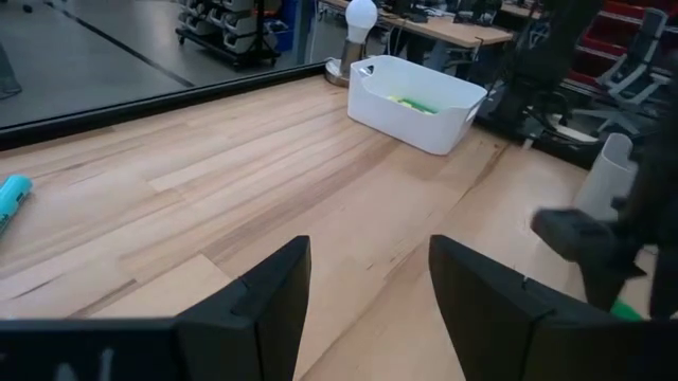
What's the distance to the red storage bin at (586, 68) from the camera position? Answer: Roughly 350.7 cm
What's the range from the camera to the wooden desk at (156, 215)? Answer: Roughly 32.1 cm
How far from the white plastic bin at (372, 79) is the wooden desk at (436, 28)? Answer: Roughly 150.2 cm
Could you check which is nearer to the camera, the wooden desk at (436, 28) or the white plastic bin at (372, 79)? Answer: The white plastic bin
